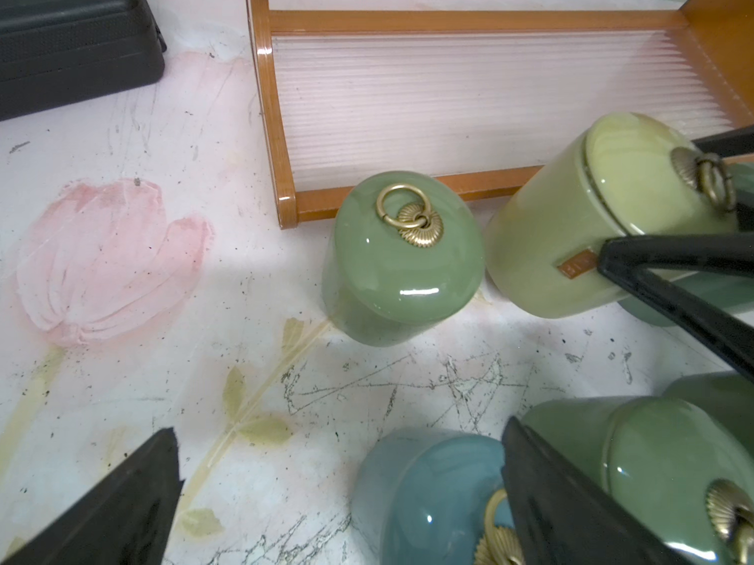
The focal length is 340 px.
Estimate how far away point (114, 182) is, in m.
0.23
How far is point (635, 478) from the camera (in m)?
0.13
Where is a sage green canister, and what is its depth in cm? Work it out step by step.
Location: (405, 256)
Edge pixels: (329, 246), (483, 276)
Apparent size = √((483 − 329)² + (276 − 246)²) = 157 px
Actual size ≈ 7.3 cm
Distance = focal length × actual size ÷ apparent size = 340 × 7.3 ÷ 157 = 15.8 cm
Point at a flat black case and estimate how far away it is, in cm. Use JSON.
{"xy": [0, 53], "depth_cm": 20.1}
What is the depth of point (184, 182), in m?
0.24
